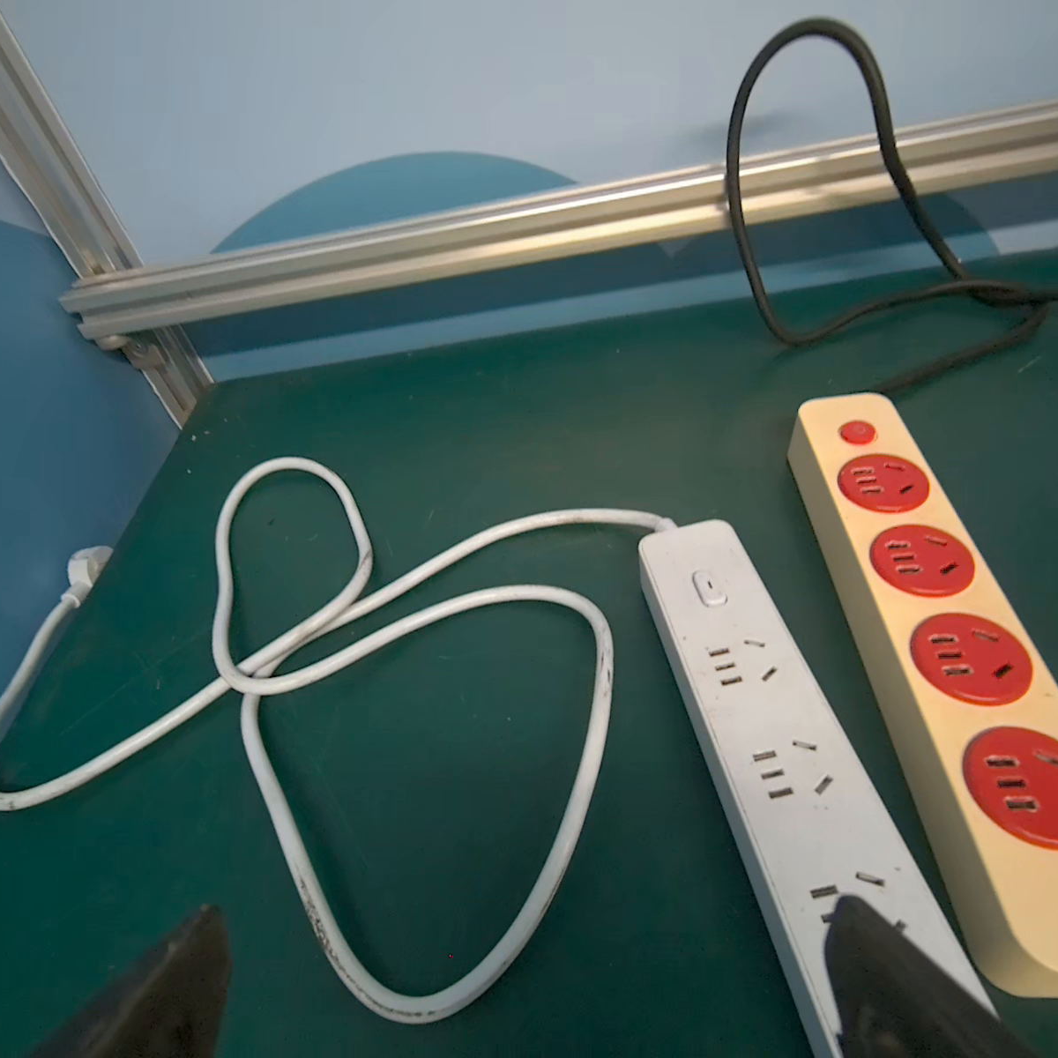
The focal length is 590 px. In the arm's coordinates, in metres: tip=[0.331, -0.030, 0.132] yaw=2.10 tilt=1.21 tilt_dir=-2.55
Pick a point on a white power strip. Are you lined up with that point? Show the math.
White power strip: pixel (816, 835)
Where the gripper would land if lowered straight down: (587, 1025)
Gap right in the image ≈ 0.075 m
Gap up in the image ≈ 0.039 m
Image right, in the arm's axes = (cos(yaw), sin(yaw)) = (cos(2.10), sin(2.10)) = (-0.505, 0.863)
Image up, in the arm's axes = (-sin(yaw), cos(yaw)) = (-0.863, -0.505)
Move = gap right × image right + gap up × image up = 0.075 × (-0.505, 0.863) + 0.039 × (-0.863, -0.505) = (-0.072, 0.045) m
Goal = tip + move = (0.331, -0.030) + (-0.072, 0.045) = (0.259, 0.015) m
Length of the move = √((-0.072)² + 0.045²) = 0.085 m
Lined up (within 0.02 m)? 0.085 ≥ 0.02, so no
